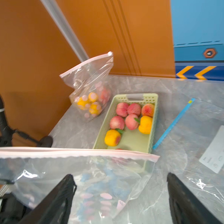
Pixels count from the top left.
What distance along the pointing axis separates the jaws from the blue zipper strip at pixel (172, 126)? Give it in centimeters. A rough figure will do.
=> 36cm
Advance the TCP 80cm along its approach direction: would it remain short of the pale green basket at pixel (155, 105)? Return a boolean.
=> false
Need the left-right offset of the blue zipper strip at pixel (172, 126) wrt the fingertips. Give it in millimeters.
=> 201mm to the right
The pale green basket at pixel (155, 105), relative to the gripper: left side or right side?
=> right
